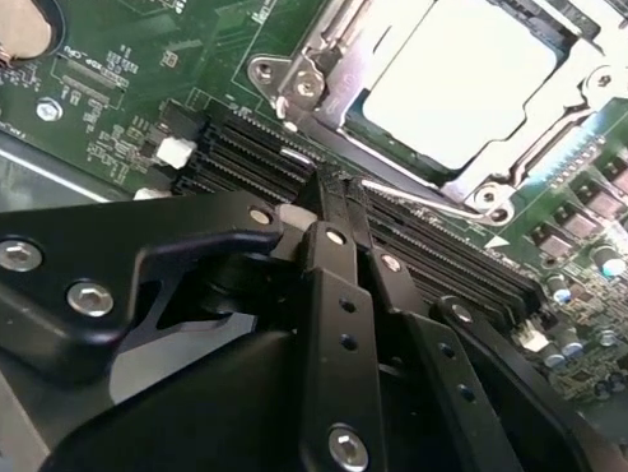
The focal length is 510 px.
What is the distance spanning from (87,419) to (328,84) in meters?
0.109

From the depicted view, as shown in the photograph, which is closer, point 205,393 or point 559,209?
point 205,393

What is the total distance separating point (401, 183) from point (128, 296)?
0.375 ft

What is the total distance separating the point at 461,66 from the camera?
139mm

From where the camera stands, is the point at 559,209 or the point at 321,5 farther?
the point at 559,209

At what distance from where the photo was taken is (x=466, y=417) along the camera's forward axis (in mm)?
78

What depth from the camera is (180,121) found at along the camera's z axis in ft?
0.463

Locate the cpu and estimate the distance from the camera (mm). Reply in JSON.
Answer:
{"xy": [470, 72], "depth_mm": 140}

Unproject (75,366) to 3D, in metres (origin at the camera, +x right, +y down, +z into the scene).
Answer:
(-0.032, 0.017, 0.066)

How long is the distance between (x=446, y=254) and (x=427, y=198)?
1.03 inches

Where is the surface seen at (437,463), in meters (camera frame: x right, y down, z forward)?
(0.018, 0.033, 0.075)

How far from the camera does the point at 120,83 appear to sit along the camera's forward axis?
0.494ft

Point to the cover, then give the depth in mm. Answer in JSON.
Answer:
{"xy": [349, 22], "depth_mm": 134}

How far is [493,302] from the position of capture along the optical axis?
199 millimetres

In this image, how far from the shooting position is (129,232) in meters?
0.085

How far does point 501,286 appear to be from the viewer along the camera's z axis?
19.5cm

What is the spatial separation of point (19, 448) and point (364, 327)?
55mm

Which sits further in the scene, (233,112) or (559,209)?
(559,209)

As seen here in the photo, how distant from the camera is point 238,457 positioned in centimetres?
6.3
